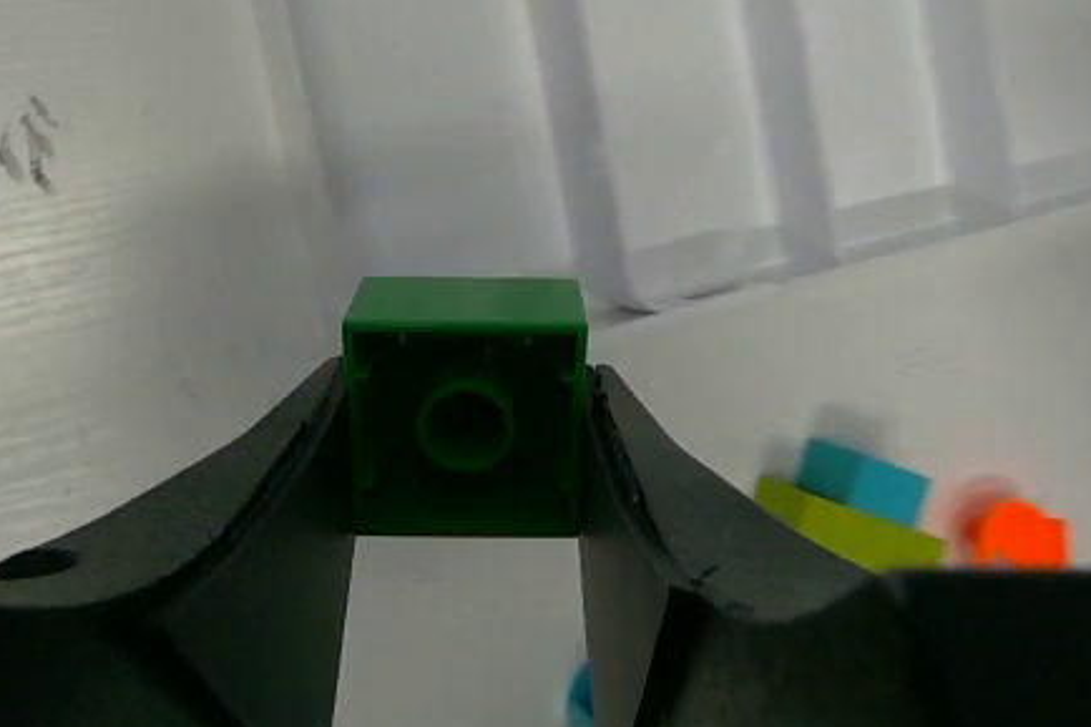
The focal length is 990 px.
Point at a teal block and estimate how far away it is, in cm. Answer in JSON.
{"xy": [850, 476], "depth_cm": 34.0}
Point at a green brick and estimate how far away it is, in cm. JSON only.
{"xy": [878, 544], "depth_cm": 34.1}
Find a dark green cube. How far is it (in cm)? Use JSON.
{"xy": [466, 368], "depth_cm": 12.9}
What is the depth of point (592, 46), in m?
0.33
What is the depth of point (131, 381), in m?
0.29
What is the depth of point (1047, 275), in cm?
40.4
